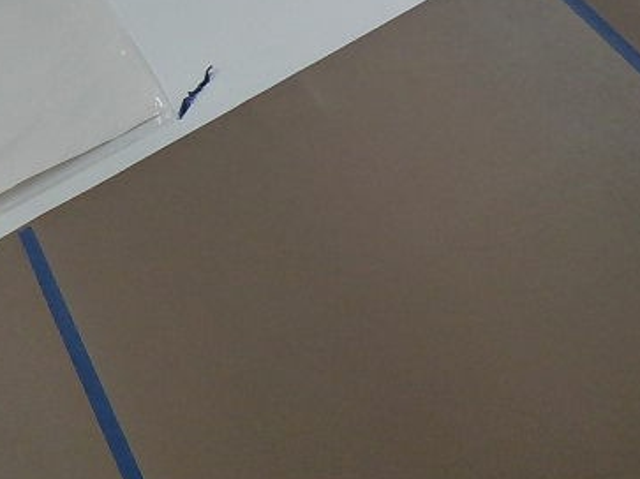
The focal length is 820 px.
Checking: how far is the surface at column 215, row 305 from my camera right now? approx. 50.6 centimeters
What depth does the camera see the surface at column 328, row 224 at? approx. 51.7 centimeters
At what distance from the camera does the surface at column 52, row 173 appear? approx. 70.1 centimeters
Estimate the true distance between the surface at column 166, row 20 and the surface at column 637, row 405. approx. 53.2 centimeters
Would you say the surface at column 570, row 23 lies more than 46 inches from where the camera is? no
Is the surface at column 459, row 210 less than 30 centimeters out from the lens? no
